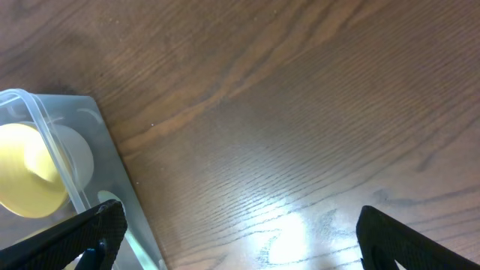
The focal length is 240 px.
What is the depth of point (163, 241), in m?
0.35
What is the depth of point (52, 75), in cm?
33.1
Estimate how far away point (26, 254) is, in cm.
6.1
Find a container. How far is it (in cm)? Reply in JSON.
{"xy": [62, 116], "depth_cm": 27.7}
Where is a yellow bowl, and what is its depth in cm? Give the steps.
Location: (34, 194)
Edge pixels: (33, 127), (33, 217)
Span in the image = 217 − 127 = 90 px
Real span ≈ 11.1 cm
Distance from the camera = focal length × real span ÷ span in the image = 240 × 11.1 ÷ 90 = 29.6 cm
